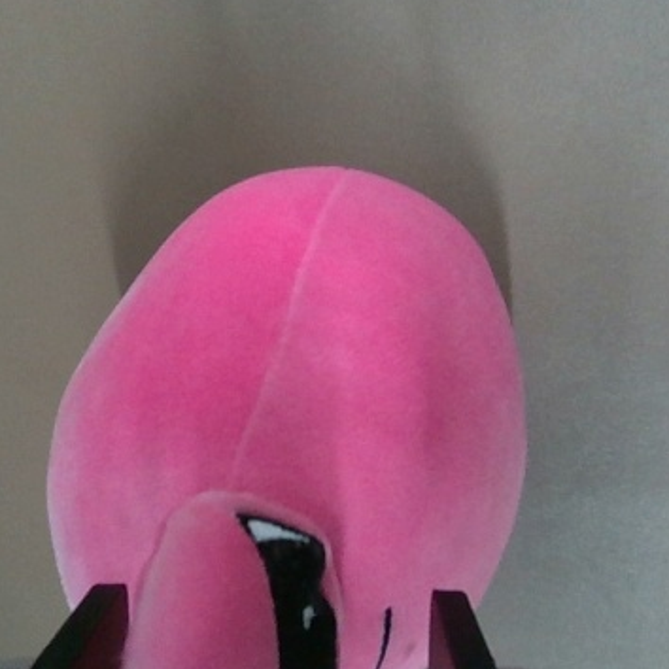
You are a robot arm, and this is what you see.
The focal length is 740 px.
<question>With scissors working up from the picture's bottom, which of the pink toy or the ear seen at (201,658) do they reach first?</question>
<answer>the ear</answer>
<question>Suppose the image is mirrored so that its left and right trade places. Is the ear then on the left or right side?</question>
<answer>right</answer>
